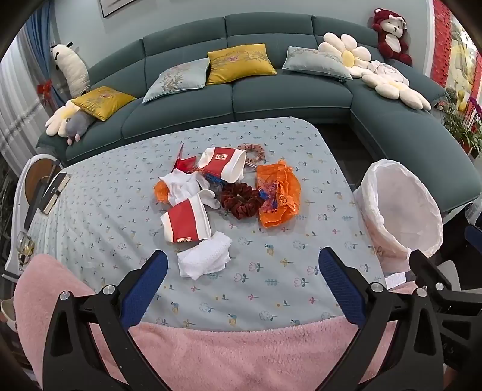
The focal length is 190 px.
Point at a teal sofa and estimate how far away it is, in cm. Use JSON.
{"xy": [271, 96], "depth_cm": 86.7}
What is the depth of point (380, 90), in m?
0.699
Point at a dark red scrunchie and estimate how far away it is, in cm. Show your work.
Location: (241, 201)
Opposite edges: (231, 213), (248, 185)
Size in the image = √((248 − 231)² + (213 − 185)²) = 33 px
Actual size ≈ 6.4 cm
Depth = focal length × actual size ÷ size in the image = 190 × 6.4 ÷ 33 = 36.8 cm
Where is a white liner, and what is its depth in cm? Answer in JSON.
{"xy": [401, 210], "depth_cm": 39.8}
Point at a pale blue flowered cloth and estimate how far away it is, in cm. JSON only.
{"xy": [271, 286], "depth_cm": 26.8}
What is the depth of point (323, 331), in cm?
20.0
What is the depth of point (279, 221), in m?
0.325
